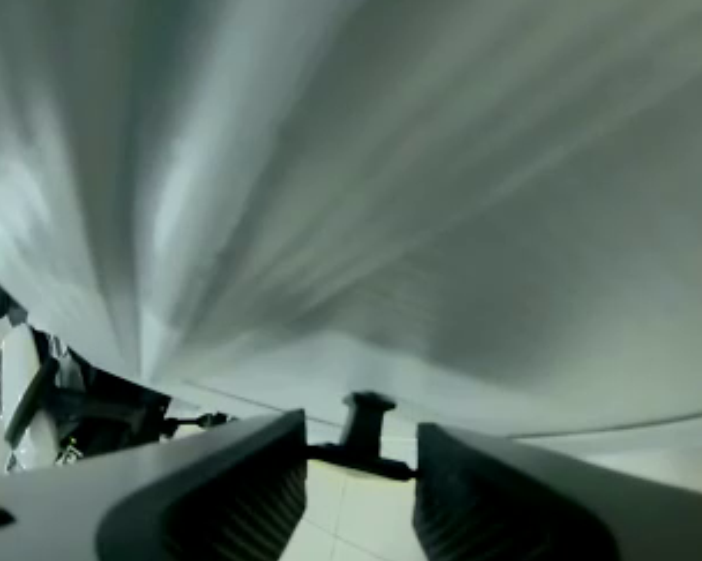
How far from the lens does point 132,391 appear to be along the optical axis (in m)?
0.87

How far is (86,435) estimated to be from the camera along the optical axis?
2.435 feet

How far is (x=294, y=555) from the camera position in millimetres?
661

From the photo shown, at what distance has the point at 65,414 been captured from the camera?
0.69m

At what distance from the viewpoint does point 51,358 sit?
2.389 ft
